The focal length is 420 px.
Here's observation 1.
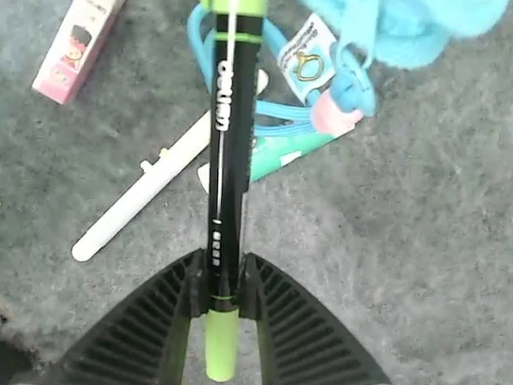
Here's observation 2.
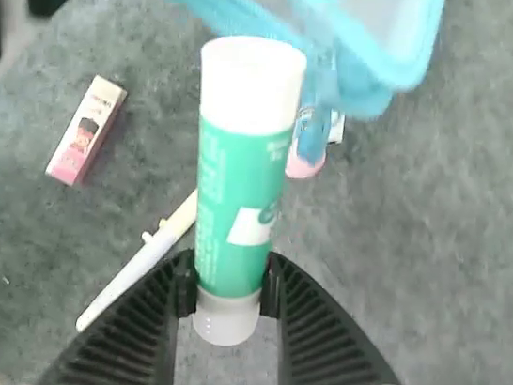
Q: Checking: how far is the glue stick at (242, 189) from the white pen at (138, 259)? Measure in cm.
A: Roughly 15.8 cm
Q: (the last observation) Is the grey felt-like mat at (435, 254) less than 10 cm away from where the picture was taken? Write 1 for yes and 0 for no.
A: 0
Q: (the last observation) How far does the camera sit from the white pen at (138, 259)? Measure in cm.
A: Roughly 23.9 cm
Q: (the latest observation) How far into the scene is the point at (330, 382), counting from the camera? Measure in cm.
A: Roughly 8.3 cm
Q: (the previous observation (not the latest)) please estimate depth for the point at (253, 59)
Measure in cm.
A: Roughly 10.0 cm
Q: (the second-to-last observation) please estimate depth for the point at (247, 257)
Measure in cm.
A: Roughly 12.9 cm
